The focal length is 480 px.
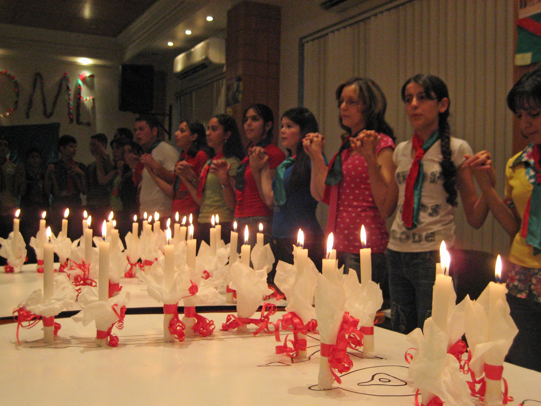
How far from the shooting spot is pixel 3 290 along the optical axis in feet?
5.51

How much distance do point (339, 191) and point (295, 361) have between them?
1.18m

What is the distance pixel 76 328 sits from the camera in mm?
1208

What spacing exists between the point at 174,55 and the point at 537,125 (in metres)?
5.81

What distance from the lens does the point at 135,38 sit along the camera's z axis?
6.44 m

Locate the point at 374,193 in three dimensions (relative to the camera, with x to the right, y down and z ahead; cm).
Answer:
(42, -4, 197)

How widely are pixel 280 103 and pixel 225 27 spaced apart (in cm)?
139

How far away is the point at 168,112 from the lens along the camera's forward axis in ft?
23.3

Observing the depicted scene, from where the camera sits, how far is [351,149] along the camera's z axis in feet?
6.98

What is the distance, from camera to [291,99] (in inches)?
175

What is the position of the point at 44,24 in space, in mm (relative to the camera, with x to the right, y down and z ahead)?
(-2979, -2354, 6367)

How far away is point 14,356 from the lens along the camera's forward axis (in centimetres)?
100

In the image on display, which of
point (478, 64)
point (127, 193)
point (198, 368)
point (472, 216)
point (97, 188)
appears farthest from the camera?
point (97, 188)

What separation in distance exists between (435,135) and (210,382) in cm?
137

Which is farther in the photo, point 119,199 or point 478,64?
point 119,199

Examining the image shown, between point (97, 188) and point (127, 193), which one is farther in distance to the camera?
point (97, 188)

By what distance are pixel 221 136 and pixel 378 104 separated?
140 cm

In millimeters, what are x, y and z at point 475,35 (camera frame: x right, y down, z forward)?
(1200, -980, 2832)

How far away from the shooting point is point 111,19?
6082mm

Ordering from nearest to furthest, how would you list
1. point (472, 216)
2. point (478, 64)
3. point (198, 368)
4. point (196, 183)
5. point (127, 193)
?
point (198, 368)
point (472, 216)
point (478, 64)
point (196, 183)
point (127, 193)

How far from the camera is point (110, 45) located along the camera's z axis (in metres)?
7.07

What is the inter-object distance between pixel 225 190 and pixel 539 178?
191cm

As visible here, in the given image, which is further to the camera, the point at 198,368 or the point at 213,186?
the point at 213,186
